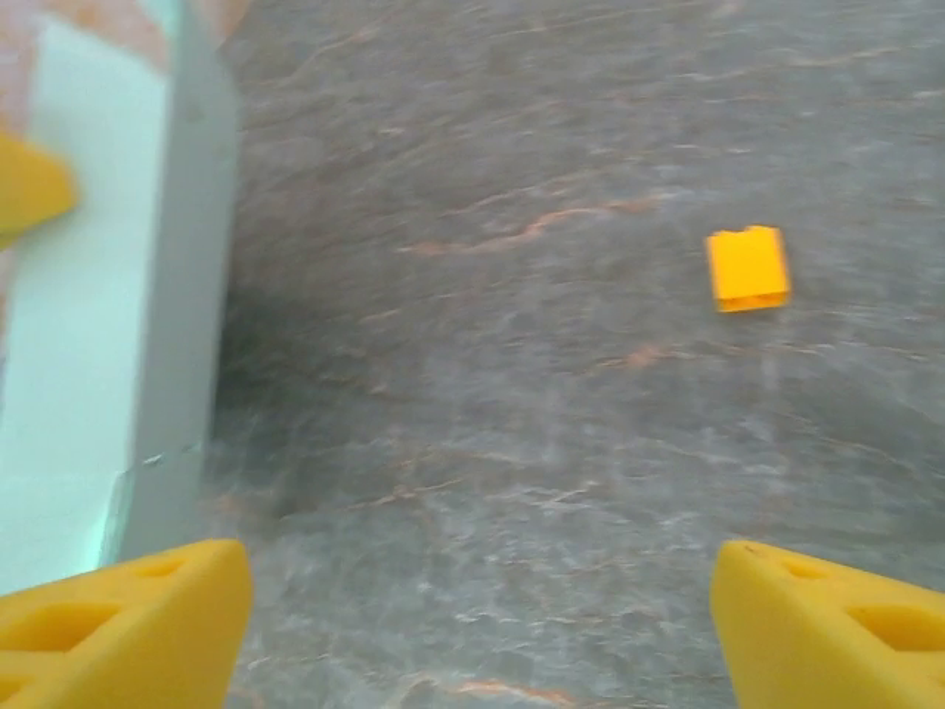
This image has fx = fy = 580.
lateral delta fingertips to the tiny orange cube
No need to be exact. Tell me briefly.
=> About 14 centimetres right, I think.
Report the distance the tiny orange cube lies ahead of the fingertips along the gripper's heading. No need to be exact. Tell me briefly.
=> Roughly 21 centimetres.
